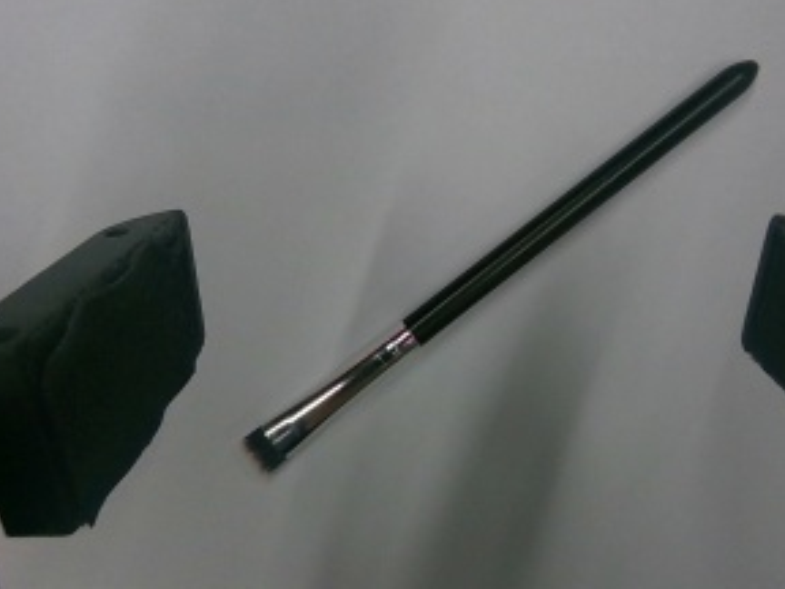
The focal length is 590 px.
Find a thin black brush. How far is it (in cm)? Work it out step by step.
Position in the image: (535, 227)
Edge pixels: (254, 457), (750, 60)
Apparent size = √((750 - 254)² + (457 - 60)²) = 635 px
Actual size ≈ 15.1 cm
Distance = focal length × actual size / apparent size = 590 × 15.1 / 635 = 14.0 cm
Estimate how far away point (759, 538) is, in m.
0.138
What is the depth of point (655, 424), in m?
0.140
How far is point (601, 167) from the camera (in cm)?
14.2
